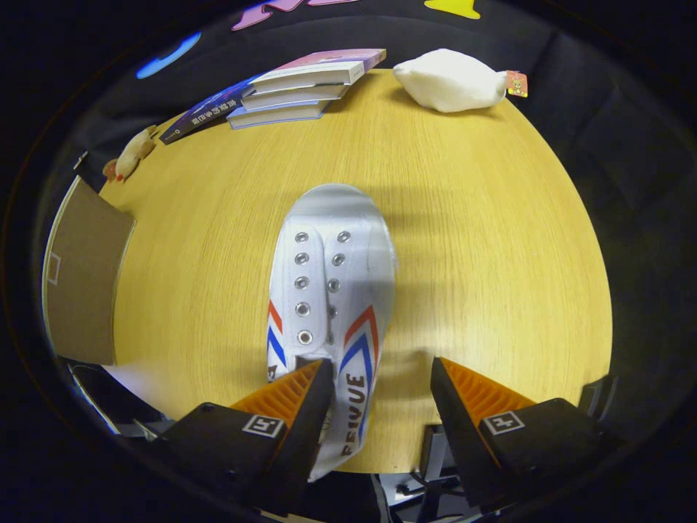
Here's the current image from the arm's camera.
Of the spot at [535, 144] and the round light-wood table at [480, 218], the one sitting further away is the spot at [535, 144].
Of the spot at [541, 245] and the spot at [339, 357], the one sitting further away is the spot at [541, 245].
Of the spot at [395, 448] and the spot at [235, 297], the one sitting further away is the spot at [235, 297].
